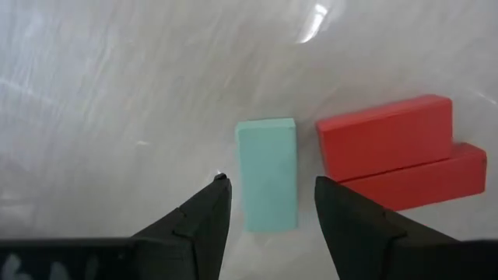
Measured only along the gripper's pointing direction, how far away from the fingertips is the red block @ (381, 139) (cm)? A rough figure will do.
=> The axial distance from the jaws to the red block @ (381, 139) is 2 cm.
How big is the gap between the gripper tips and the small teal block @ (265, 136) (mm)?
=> The distance separating the small teal block @ (265, 136) from the fingertips is 27 mm.
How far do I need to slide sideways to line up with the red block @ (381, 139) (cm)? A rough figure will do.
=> The left/right displacement of the red block @ (381, 139) relative to the tool tip is 6 cm right.
